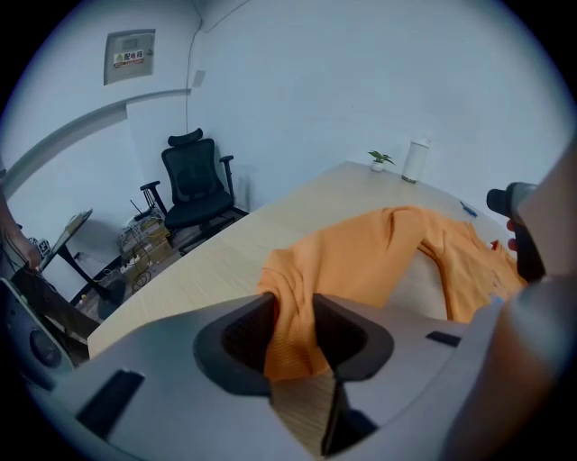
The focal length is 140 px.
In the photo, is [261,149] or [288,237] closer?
[288,237]

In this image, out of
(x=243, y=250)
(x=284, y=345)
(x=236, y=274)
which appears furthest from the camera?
(x=243, y=250)

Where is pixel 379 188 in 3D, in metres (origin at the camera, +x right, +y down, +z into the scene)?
(0.263, -0.124, 0.357)

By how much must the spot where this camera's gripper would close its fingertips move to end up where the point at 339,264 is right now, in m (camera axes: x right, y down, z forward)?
(0.040, -0.019, 0.019)

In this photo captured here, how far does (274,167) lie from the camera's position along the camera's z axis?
0.962m

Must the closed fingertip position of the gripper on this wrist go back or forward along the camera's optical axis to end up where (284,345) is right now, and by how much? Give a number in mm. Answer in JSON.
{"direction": "back", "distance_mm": 20}

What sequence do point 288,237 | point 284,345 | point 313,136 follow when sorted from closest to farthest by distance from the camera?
point 284,345
point 288,237
point 313,136

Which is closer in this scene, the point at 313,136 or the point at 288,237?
the point at 288,237

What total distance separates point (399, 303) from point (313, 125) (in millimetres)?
870

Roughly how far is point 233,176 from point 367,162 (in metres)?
1.205

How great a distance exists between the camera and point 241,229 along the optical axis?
0.193 meters

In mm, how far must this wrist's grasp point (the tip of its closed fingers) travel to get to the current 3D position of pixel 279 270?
27

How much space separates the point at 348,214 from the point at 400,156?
0.609 meters

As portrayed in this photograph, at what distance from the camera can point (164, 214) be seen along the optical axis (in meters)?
0.828

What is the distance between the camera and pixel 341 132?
606mm

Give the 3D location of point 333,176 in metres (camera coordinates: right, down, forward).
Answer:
(0.135, -0.172, 0.412)

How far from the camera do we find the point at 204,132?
1.156m

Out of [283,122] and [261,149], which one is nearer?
[283,122]

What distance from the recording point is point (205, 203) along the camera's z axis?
94.7 cm

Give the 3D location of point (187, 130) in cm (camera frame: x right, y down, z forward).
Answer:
(-108.4, -104.6, 101.9)

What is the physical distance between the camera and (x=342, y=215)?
229 millimetres

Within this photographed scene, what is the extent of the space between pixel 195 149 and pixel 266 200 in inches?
33.26

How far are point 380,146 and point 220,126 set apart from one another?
1.320 metres

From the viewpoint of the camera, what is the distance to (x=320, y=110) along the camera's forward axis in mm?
587

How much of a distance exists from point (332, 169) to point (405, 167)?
1.123ft

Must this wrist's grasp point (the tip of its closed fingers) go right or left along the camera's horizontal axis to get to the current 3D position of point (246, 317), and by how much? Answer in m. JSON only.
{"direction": "left", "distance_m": 0.033}

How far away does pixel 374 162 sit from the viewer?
0.509m
